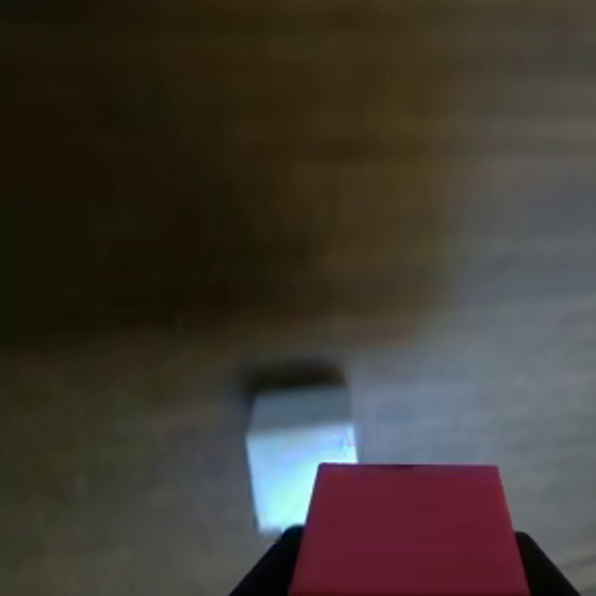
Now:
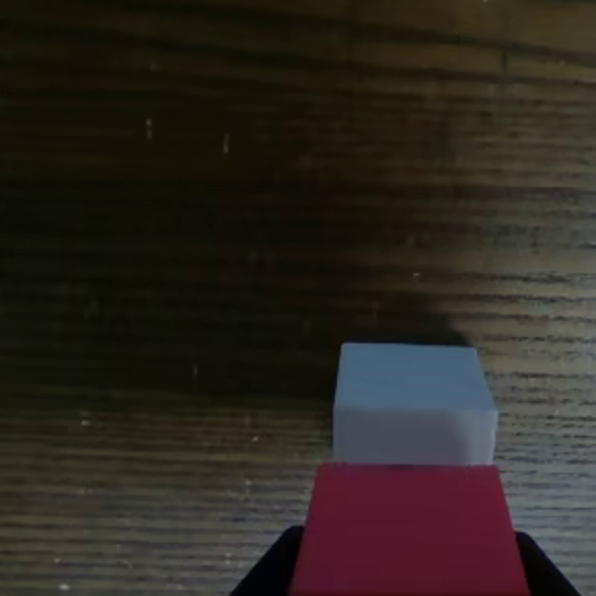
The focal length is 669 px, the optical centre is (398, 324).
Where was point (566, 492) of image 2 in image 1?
hidden
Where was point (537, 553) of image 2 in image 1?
on the gripper
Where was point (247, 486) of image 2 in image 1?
[203, 511]
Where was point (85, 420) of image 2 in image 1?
[79, 479]
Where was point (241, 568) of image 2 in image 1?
[208, 575]
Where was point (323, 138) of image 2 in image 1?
[218, 263]
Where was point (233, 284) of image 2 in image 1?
[172, 368]
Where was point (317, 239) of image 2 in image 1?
[225, 329]
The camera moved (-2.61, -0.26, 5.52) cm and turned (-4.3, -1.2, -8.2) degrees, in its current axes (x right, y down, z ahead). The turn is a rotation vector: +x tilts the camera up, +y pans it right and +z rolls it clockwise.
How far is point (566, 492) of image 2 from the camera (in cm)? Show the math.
In image 1: hidden, so can't triangulate
Depth by eye ≈ 14.0 cm
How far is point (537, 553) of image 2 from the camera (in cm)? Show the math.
In image 1: it moves with the camera, so can't triangulate
Depth by eye ≈ 8.6 cm
